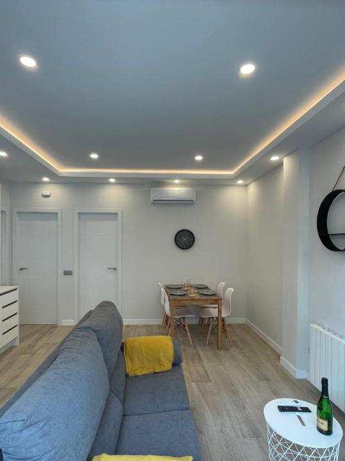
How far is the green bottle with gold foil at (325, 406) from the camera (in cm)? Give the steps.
Opposite edges: (326, 377), (324, 435)
True size ≈ 34.1 cm
Apparent size = √((326 − 324)² + (435 − 377)²) = 58 px
Focal length ≈ 250 px
Depth = focal length × true size ÷ apparent size = 250 × 34.1 ÷ 58 = 147.0 cm
